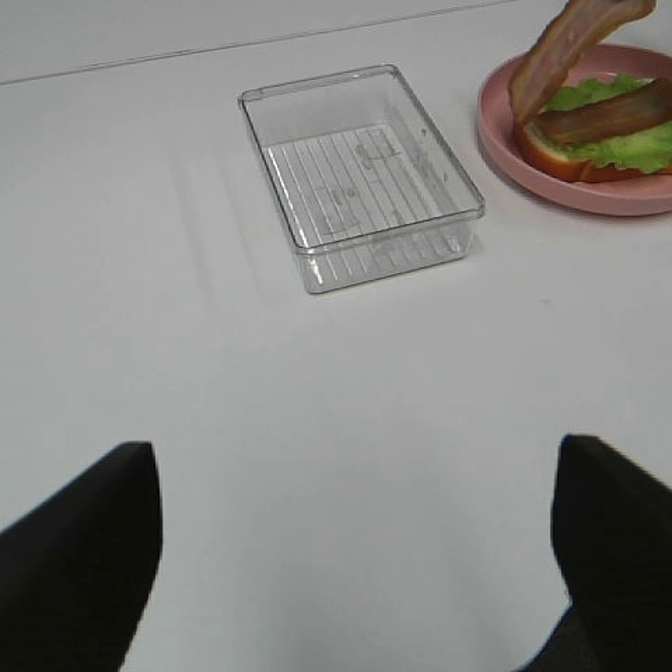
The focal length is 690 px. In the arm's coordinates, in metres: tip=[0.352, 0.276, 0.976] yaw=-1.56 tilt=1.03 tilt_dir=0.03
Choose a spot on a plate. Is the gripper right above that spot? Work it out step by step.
Plate: pixel (651, 195)
Going straight down, the gripper lands: below the picture
Gap right in the picture ~ 0.213 m
Gap up in the picture ~ 0.321 m
Picture right, in the arm's axes = (cos(yaw), sin(yaw)) = (cos(-1.56), sin(-1.56)) = (0.011, -1.000)
Picture up, in the arm's axes = (-sin(yaw), cos(yaw)) = (1.000, 0.011)
Move = gap right * picture right + gap up * picture up = 0.213 * (0.011, -1.000) + 0.321 * (1.000, 0.011) = (0.323, -0.209) m
New position = tip + move = (0.352, 0.276) + (0.323, -0.209) = (0.675, 0.067) m
Length of the move = sqrt(0.323**2 + (-0.209)**2) = 0.385 m
Lined up (within 0.02 m)? 0.385 >= 0.02, so no
